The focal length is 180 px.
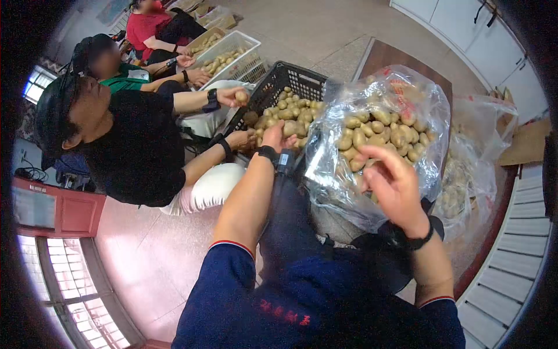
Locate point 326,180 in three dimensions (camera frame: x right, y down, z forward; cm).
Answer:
(12.9, 1.1, 55.2)

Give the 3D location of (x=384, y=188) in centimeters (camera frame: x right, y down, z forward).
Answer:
(13.4, 1.5, 21.6)

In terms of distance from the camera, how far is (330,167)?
22.21 inches

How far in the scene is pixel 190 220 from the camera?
0.99 meters

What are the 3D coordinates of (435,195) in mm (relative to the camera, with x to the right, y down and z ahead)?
(531, 65, 465)

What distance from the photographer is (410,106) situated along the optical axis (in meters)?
0.48

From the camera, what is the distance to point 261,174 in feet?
1.33

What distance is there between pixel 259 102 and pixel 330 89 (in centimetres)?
36.6

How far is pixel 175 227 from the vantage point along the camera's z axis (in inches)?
39.31

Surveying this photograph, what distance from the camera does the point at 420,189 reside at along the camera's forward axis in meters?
0.46

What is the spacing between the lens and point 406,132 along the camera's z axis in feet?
1.71

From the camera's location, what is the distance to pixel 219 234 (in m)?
0.32

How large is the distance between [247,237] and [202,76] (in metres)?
0.89

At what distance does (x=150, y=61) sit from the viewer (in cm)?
89.6

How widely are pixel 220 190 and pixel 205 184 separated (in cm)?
6.1
